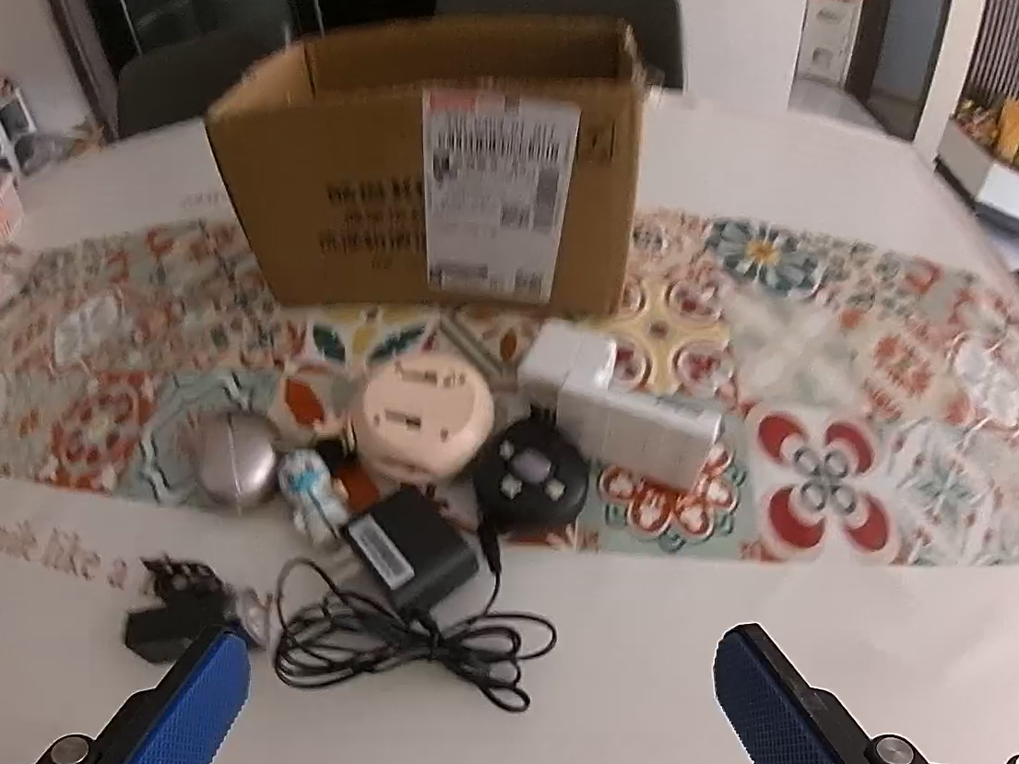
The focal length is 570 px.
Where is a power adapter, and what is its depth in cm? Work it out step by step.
Location: (398, 538)
Endpoints: (377, 502), (446, 595)
Apparent size = √((446 − 377)² + (595 − 502)²) = 116 px
Real size ≈ 5.2 cm
Depth = focal length × real size ÷ apparent size = 570 × 5.2 ÷ 116 = 25.6 cm
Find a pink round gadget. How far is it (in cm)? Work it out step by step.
Location: (424, 409)
Endpoints: (352, 434), (491, 400)
Apparent size = √((491 − 352)² + (434 − 400)²) = 143 px
Real size ≈ 6.9 cm
Depth = focal length × real size ÷ apparent size = 570 × 6.9 ÷ 143 = 27.5 cm
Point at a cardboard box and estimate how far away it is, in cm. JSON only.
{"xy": [501, 130], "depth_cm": 24.1}
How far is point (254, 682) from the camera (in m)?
0.240
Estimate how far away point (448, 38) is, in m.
0.313
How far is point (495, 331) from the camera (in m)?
0.343
